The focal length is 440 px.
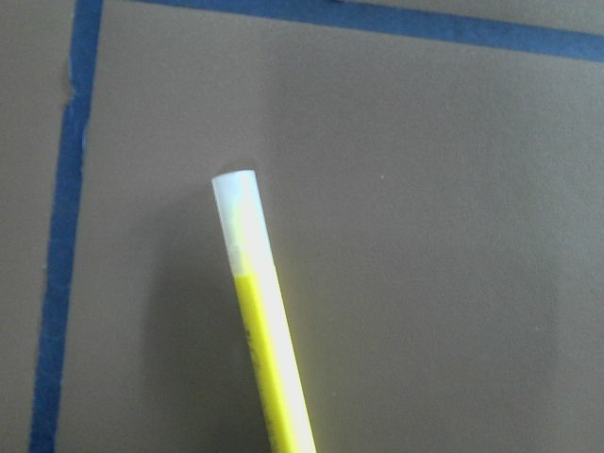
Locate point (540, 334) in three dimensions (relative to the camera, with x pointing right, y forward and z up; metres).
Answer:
(0.092, 0.170, -0.043)

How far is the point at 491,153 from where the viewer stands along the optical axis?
6.59 inches

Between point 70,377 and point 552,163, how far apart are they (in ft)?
0.66

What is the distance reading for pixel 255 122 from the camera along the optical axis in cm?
16.4

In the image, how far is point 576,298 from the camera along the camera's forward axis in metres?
0.17

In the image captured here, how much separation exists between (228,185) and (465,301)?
0.328 feet

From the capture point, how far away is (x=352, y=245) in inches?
6.55

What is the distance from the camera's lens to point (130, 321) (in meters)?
0.17

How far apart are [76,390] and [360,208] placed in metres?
0.13

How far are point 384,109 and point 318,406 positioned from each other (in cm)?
11.6

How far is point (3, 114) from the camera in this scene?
0.16 m

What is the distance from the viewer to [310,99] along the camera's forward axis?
0.17 metres

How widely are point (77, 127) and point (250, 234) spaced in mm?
77

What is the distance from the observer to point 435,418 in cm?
16.9

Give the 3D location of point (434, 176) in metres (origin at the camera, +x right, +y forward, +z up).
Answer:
(0.050, 0.167, 0.019)

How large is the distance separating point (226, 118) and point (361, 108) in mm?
51

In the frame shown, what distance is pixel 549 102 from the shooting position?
0.17 m

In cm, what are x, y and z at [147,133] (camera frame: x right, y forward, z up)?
(-5.8, 16.3, 3.4)
